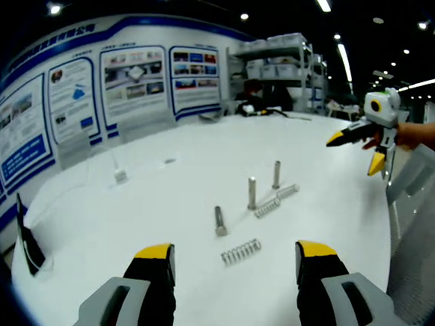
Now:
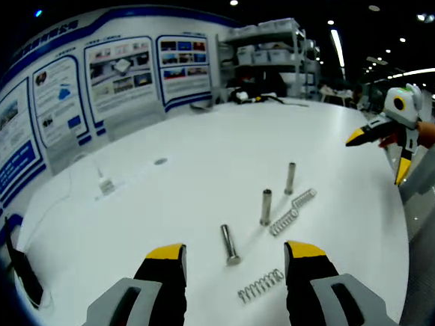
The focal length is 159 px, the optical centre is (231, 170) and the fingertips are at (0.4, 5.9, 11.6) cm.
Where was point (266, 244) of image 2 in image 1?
[250, 222]
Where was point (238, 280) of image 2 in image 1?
[223, 246]
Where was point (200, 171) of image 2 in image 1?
[202, 169]
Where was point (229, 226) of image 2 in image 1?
[221, 207]
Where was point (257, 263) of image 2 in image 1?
[240, 235]
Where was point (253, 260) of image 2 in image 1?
[238, 233]
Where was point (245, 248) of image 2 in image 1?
[233, 225]
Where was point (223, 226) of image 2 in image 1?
[216, 208]
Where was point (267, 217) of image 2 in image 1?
[253, 203]
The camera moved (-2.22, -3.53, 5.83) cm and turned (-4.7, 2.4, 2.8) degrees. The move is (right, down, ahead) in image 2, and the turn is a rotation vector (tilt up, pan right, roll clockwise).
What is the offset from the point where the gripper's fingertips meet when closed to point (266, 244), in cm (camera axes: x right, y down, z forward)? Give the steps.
In image 1: (250, 222)
Lens distortion: too large to triangulate
Depth ≈ 18.7 cm
Right of the camera ≈ 4.5 cm
Down from the camera ≈ 9.5 cm
Offset = (right, down, depth) − fingertips = (4.5, 9.5, 18.7) − (0.4, 5.9, 11.6) = (4.1, 3.6, 7.1) cm
Between the fingers? no
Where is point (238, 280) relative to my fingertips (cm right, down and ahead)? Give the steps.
In image 1: (223, 246)
Lens distortion: too large to triangulate
Depth ≈ 14.7 cm
Right of the camera ≈ 0.8 cm
Down from the camera ≈ 12.3 cm
Offset = (right, down, depth) − fingertips = (0.8, 12.3, 14.7) − (0.4, 5.9, 11.6) = (0.4, 6.4, 3.1) cm
Between the fingers? no
